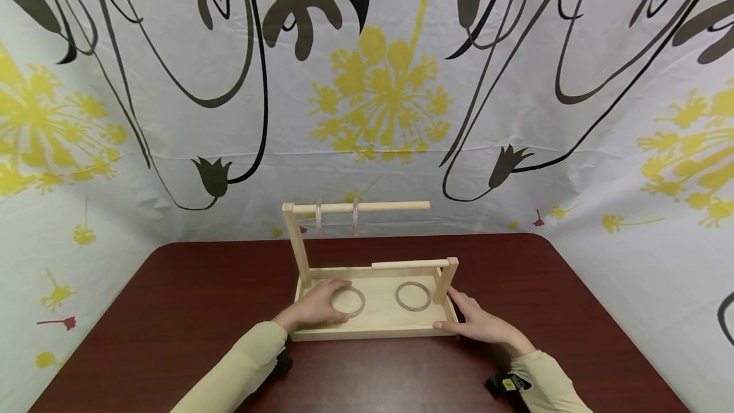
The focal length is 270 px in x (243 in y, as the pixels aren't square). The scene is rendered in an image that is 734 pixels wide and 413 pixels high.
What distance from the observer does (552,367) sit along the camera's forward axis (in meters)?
0.38

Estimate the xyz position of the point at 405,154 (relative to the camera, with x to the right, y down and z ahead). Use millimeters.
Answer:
(86, -110, 530)

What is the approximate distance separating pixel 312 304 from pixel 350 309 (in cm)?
11.0

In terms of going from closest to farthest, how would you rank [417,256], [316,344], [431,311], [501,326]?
[501,326] < [316,344] < [431,311] < [417,256]

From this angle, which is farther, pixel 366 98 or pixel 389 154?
pixel 389 154

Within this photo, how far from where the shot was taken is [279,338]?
1.340 feet

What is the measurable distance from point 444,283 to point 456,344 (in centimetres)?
11.9

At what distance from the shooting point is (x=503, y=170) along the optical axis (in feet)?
1.92

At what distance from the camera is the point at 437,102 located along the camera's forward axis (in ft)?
1.51

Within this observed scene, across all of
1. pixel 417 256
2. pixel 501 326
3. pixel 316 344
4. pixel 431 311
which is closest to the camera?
pixel 501 326

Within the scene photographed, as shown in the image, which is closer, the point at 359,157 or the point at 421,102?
the point at 421,102

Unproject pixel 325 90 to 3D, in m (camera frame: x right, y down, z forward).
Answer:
(-0.057, -0.208, 0.444)

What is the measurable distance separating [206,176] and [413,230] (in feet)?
1.62

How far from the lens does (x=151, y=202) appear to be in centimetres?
59.8

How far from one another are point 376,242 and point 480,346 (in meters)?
0.34

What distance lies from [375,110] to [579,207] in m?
0.50

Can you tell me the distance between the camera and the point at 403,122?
0.48 meters

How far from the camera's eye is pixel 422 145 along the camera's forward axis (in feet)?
1.69

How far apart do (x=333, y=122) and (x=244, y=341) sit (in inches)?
16.04

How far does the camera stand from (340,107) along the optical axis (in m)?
0.46

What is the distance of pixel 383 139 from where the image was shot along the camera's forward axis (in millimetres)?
508

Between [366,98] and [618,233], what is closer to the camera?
[366,98]

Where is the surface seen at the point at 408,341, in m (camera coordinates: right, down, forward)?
(0.085, 0.272, 0.493)
